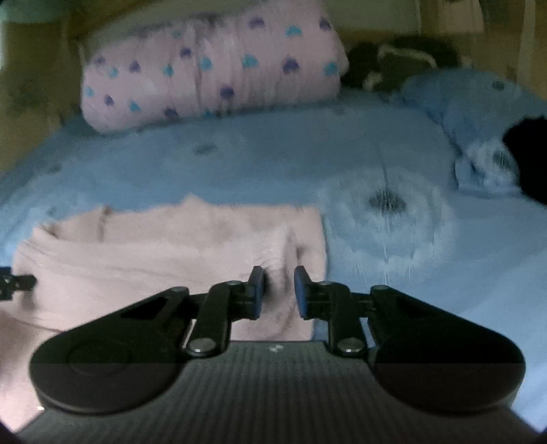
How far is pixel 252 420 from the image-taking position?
1.33 inches

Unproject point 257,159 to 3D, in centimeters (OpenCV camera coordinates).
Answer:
(-3.3, -8.8, 42.4)

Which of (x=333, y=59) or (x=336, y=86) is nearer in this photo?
(x=333, y=59)

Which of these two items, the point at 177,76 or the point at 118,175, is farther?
the point at 177,76

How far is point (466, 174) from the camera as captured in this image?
0.946 feet

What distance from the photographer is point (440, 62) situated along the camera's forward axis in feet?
2.294

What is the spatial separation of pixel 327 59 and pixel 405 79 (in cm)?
36.9

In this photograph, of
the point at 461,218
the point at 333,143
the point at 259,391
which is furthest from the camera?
the point at 333,143

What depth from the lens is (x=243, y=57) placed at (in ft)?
1.823

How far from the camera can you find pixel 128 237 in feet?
0.901

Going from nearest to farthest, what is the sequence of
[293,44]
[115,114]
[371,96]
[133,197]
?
[133,197], [293,44], [115,114], [371,96]

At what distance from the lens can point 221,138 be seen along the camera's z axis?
554mm

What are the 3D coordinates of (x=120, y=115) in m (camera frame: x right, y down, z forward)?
(-0.499, -0.306, 0.656)

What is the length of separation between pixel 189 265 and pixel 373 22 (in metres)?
1.266

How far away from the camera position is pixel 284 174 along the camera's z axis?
0.365 m

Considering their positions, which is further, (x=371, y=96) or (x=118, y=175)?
(x=371, y=96)

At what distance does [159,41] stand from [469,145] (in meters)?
0.833

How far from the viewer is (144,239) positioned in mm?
267

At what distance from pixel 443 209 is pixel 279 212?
0.630ft

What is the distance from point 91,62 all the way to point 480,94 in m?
1.195

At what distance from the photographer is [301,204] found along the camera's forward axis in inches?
11.70

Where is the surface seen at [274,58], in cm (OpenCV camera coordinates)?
(-0.7, -38.0, 55.3)

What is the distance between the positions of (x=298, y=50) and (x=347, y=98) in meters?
0.269
